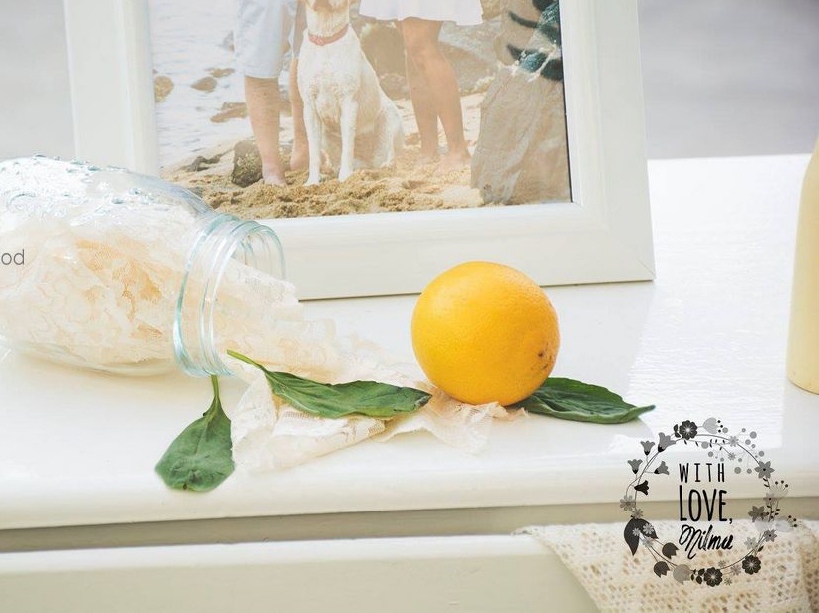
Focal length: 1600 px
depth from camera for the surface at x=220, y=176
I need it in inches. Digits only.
37.5
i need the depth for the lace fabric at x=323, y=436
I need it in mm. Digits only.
751
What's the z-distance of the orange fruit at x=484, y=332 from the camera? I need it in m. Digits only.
0.755
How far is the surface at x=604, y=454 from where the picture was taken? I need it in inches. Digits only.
29.3
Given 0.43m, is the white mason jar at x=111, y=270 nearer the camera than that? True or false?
false
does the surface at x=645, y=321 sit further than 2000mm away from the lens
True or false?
false
